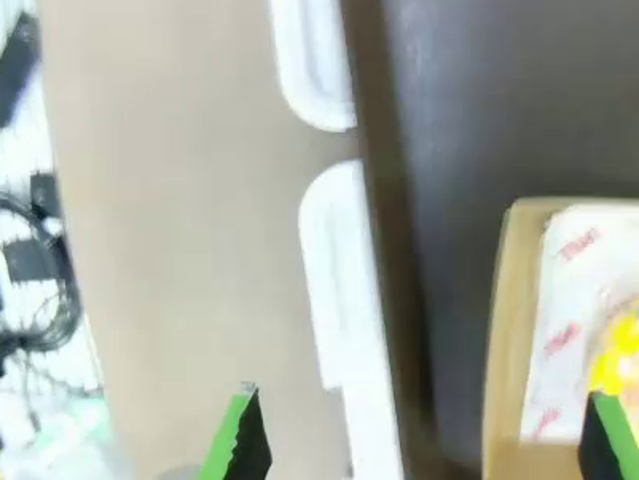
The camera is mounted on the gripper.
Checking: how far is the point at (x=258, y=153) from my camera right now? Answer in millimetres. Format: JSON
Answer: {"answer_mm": 462}
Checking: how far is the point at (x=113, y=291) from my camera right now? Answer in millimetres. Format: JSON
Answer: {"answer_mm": 526}
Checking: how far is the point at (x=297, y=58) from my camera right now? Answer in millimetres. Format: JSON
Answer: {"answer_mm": 413}
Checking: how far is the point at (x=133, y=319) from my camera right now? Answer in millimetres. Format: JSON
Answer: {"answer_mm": 528}
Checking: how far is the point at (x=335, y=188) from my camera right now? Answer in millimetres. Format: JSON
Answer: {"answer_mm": 430}
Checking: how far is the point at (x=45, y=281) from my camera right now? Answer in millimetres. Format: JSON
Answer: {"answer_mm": 708}
